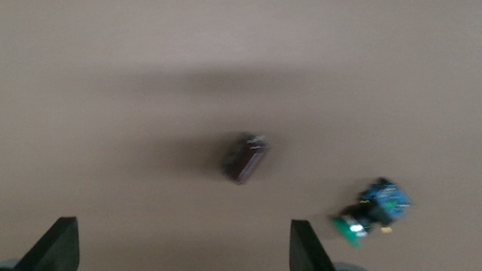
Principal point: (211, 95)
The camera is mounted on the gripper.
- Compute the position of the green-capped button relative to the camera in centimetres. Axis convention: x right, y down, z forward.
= (17.5, 12.3, 38.9)
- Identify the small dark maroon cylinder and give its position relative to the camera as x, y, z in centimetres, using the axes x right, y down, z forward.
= (3.4, 6.6, 38.4)
